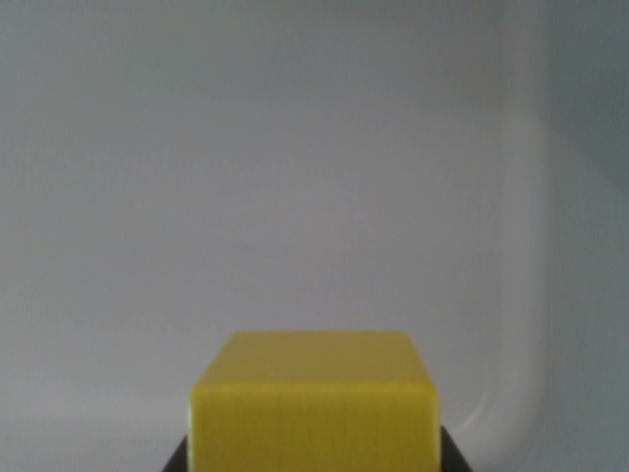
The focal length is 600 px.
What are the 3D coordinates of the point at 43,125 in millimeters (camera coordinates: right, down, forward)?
(-179, -77, 396)

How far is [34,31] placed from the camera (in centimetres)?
38.9

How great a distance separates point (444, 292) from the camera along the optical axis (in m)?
0.394

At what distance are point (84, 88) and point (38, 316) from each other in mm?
156

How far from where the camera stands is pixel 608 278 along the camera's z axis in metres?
0.386

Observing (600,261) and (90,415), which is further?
(90,415)

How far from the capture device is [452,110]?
380 millimetres

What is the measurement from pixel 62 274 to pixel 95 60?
14.3cm

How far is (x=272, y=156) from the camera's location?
0.390 metres

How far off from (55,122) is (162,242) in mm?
103

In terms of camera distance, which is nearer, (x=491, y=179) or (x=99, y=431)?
(x=491, y=179)

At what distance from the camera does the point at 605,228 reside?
15.06 inches

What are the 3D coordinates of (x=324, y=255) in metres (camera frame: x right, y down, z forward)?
(0.004, 0.008, 0.396)

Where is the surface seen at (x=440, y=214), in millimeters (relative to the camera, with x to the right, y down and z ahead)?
(79, -18, 388)

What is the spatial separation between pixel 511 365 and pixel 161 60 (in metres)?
0.300

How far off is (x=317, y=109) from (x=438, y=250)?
0.393 ft

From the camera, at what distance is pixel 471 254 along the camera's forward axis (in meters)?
0.390

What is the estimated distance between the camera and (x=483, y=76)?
0.376m

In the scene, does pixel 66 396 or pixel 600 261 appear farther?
pixel 66 396

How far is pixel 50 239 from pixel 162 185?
0.278ft

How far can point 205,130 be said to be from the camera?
15.35 inches
